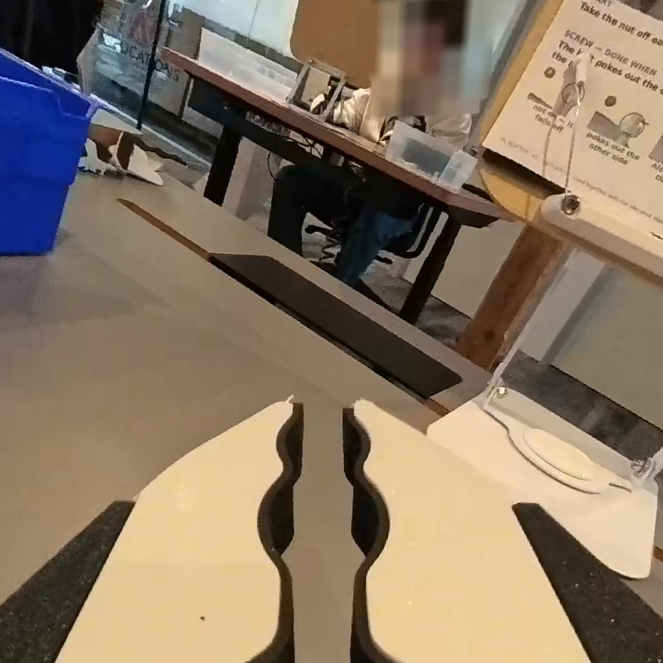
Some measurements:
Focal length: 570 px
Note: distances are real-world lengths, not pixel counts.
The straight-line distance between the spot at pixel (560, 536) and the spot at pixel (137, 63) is 20.3 feet.
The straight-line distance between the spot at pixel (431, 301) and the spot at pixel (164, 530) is 13.5 feet.
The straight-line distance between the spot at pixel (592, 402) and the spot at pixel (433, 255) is 6.1 feet.
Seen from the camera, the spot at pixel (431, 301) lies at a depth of 13.6 feet.
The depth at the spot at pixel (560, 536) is 0.3 feet.
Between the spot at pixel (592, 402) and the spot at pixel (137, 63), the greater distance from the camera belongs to the spot at pixel (137, 63).
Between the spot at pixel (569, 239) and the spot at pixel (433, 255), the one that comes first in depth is the spot at pixel (569, 239).
